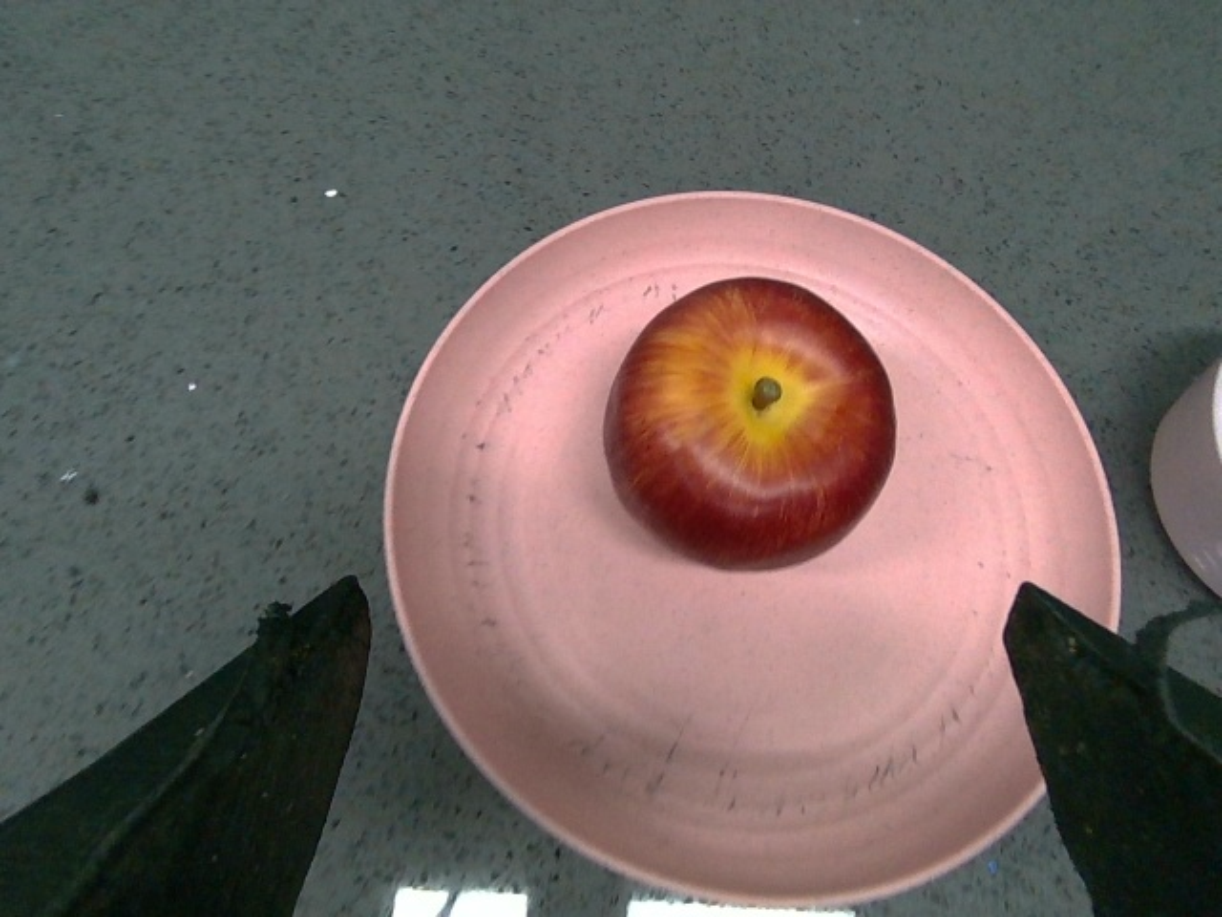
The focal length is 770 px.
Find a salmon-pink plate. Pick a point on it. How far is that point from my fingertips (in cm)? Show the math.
Where the fingertips would meet: pixel (687, 608), depth ≈ 10.2 cm
Salmon-pink plate: pixel (799, 734), depth ≈ 22.5 cm
Forward = object depth - fingertip depth = 22.5 - 10.2 = 12.3 cm
Right of the fingertips ≈ 4.6 cm
Down from the fingertips ≈ 6.0 cm
Straight-line distance = √(forward² + right² + down²) = √(12.3² + 4.6² + 6.0²) = 14.4 cm
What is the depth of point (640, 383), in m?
0.194
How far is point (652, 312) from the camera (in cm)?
26.6
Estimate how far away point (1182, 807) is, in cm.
7.3
